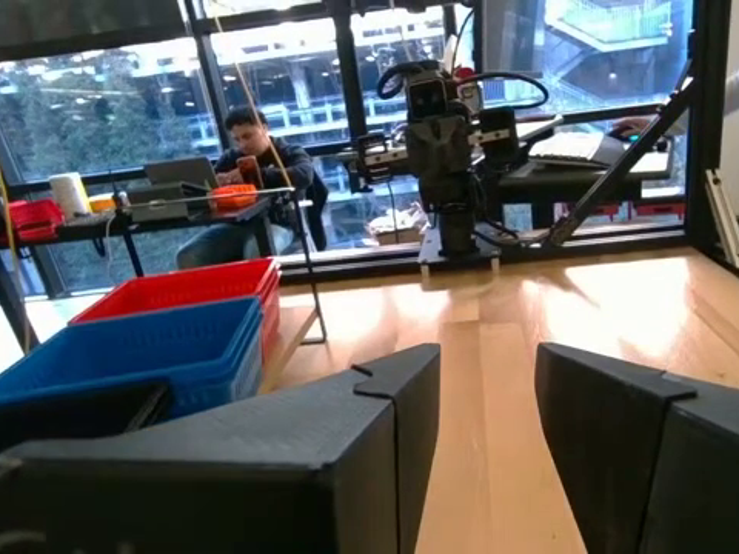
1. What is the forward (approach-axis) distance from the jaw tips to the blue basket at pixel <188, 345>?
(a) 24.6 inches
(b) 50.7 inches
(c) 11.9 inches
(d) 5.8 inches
(c) 11.9 inches
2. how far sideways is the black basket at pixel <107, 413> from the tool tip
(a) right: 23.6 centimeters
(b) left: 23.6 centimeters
(b) left: 23.6 centimeters
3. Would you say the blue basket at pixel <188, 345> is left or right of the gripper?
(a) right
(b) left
(b) left
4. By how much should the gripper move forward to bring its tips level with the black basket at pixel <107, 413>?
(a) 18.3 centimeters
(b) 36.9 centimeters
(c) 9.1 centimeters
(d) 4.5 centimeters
(a) 18.3 centimeters
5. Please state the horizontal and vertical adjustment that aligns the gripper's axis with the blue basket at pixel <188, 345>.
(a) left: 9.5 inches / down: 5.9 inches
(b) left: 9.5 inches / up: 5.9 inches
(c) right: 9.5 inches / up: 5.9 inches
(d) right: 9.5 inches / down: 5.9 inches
(a) left: 9.5 inches / down: 5.9 inches
